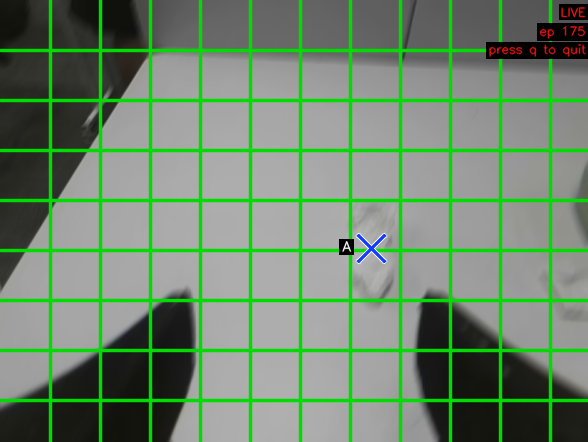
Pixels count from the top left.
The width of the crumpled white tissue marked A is 3.6 centimetres.
